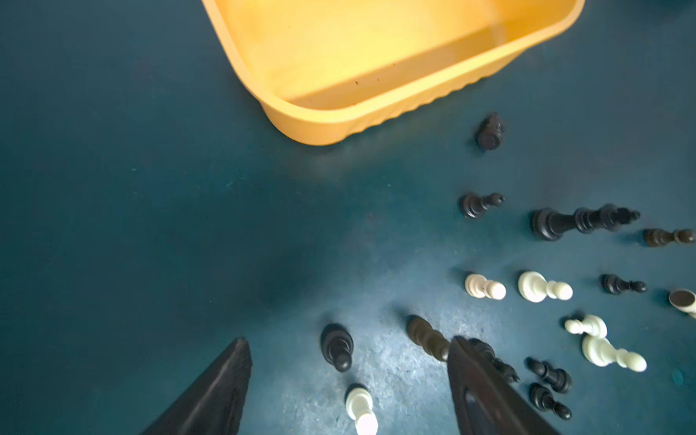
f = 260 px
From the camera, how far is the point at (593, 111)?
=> 23.8 cm
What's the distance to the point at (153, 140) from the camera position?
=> 17.6 cm
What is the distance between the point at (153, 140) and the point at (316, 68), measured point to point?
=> 12.4 cm
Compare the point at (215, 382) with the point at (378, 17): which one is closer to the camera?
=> The point at (215, 382)
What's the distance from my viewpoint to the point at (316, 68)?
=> 19.8 cm
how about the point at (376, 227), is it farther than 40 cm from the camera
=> No
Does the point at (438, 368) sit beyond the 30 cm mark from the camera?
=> No
